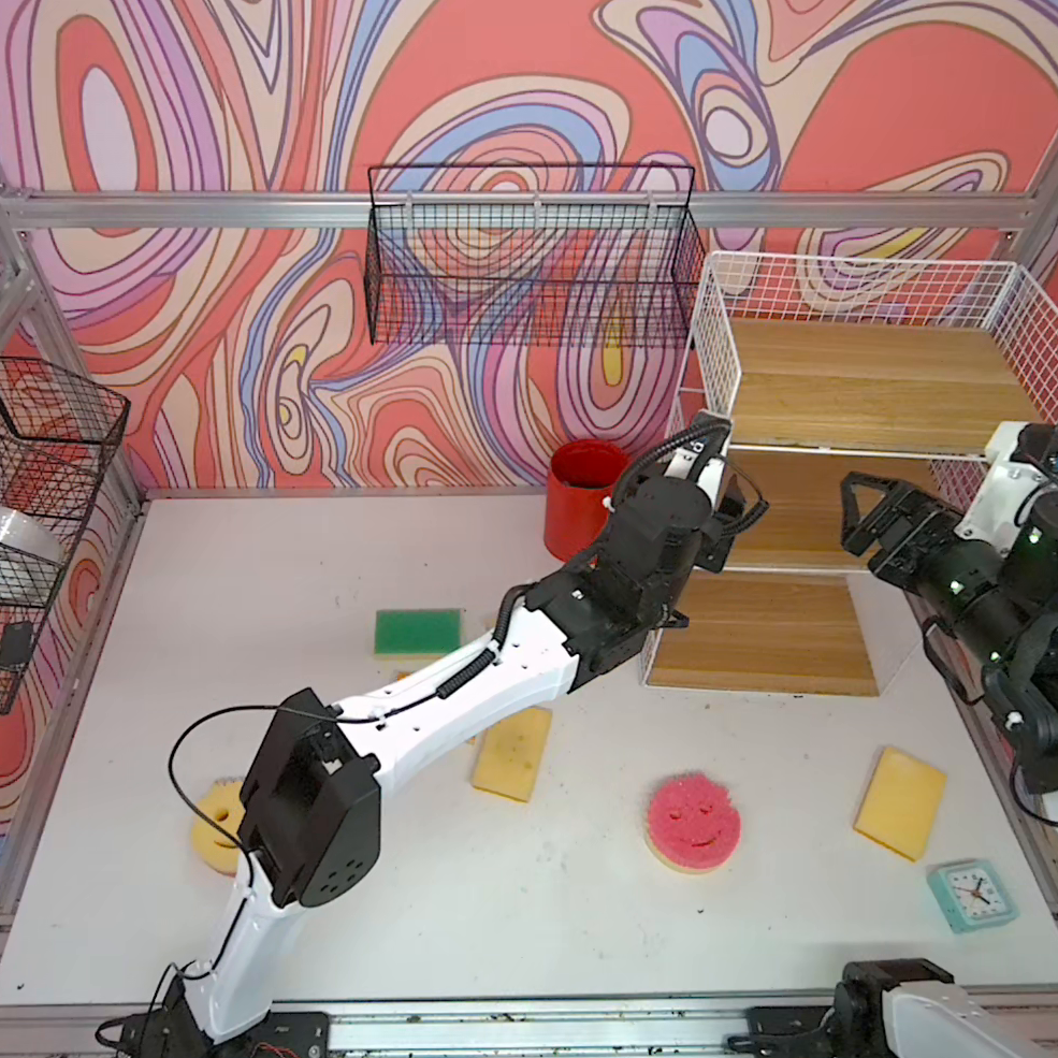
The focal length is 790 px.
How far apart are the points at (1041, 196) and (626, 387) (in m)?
0.526
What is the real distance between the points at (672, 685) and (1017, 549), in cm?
55.4
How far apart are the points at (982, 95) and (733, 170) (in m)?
0.261
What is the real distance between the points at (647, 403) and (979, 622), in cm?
71.2
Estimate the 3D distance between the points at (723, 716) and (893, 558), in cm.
45.8
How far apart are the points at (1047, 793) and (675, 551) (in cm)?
26.8
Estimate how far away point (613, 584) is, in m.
0.624
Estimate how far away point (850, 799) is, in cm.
91.3
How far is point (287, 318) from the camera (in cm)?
105.7
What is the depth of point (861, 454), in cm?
72.2
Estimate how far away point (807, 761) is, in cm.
95.2
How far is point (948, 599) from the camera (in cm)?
55.1
